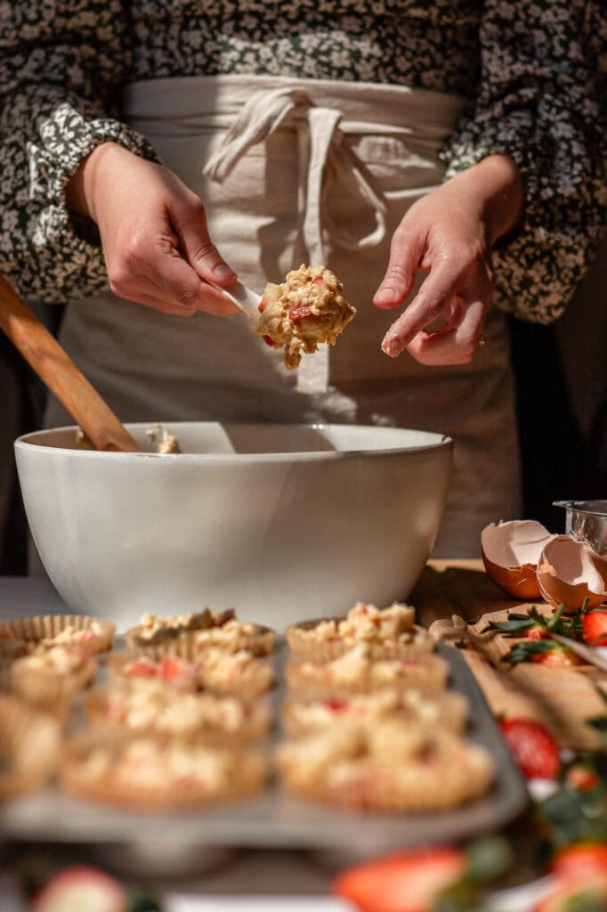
What's the distance to the white ceramic mixing bowl seen at column 237, row 517 from the camera position? 807 mm
Are the camera and the parchment paper liner seen at column 393, row 780 separated by more than 400 mm? Answer yes or no. Yes
For this image, determine the depth of the chopped strawberry piece seen at column 532, row 748. 643 mm
Need the closer of the beige apron seen at column 287, row 222 and the cracked eggshell seen at column 515, row 556 to the camera. The cracked eggshell
Compute the norm of the vector from the white ceramic mixing bowl seen at column 237, row 517 to the cracked eggshell seen at column 515, row 556. 205 mm
What is the depth value of point column 448, row 345? 925 mm
